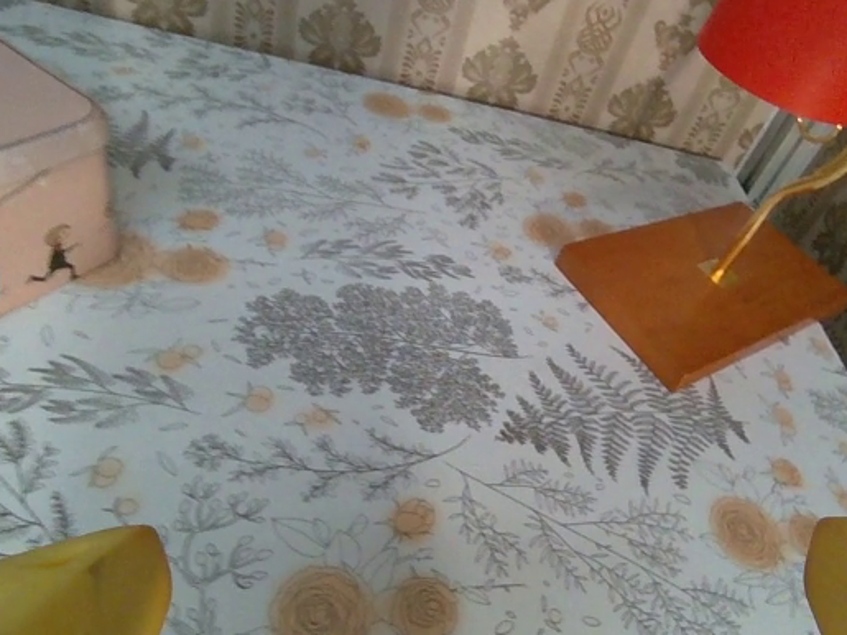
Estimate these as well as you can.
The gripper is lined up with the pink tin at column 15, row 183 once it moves 0.193 meters left and 0.008 meters up.
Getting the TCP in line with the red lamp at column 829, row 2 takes 0.137 meters right and 0.076 meters up.
